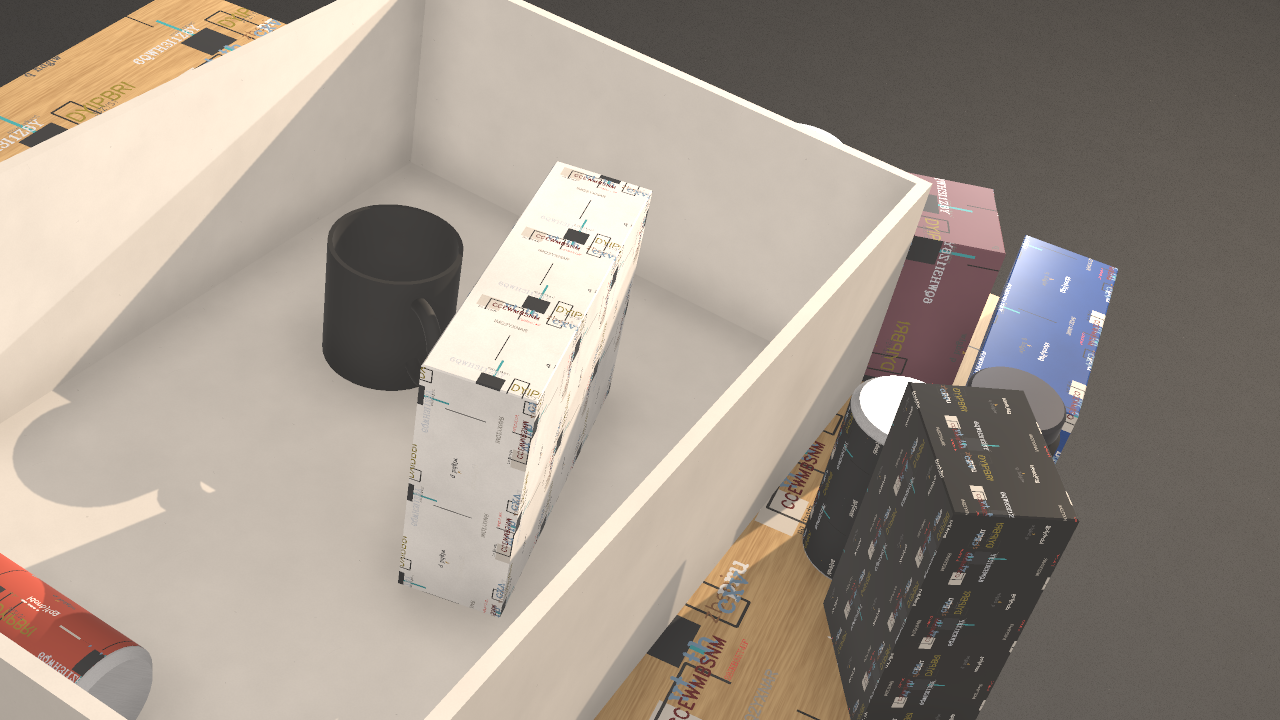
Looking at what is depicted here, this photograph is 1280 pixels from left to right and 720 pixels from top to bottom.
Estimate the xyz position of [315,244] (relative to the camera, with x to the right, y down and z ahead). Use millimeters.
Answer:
(-232, -82, 1062)

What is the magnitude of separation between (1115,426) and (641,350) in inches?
60.02

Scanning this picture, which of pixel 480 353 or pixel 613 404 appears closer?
pixel 480 353

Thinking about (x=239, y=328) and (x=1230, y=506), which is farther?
(x=1230, y=506)

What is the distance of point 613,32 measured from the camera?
3.069 meters

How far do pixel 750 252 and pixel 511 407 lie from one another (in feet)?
1.143

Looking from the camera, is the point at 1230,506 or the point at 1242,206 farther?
the point at 1242,206

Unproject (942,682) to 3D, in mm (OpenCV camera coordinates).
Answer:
(161, 171, 790)

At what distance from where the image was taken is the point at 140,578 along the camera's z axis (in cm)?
81.0

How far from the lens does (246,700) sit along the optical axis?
2.501 ft

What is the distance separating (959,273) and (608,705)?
0.384 metres

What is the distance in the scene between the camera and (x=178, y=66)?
121.5cm

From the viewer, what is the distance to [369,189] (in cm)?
112.5

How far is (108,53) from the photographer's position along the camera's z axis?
3.974 ft

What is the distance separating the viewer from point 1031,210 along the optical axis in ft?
9.245

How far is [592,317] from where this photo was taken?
81.6 centimetres

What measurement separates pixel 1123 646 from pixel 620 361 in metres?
1.237
